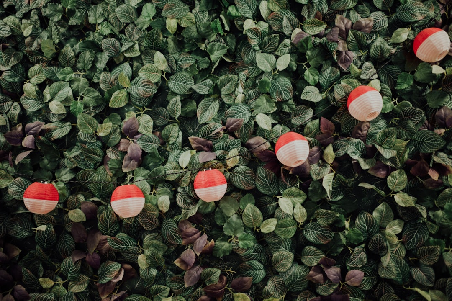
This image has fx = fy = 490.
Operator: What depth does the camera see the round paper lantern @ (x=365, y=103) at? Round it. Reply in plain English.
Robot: Looking through the camera, the round paper lantern @ (x=365, y=103) is about 105 cm away.
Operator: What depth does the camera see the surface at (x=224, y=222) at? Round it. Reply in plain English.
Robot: Looking through the camera, the surface at (x=224, y=222) is about 117 cm away.
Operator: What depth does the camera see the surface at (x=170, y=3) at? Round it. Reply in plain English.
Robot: Looking through the camera, the surface at (x=170, y=3) is about 119 cm away.
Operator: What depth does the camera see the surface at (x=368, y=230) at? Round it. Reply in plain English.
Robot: Looking through the camera, the surface at (x=368, y=230) is about 113 cm away.
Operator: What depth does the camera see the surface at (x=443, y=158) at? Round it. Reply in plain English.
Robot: Looking through the camera, the surface at (x=443, y=158) is about 111 cm away.
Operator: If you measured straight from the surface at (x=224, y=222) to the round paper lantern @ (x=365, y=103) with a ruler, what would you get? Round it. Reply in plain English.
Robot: From the surface at (x=224, y=222) to the round paper lantern @ (x=365, y=103) it is 43 cm.
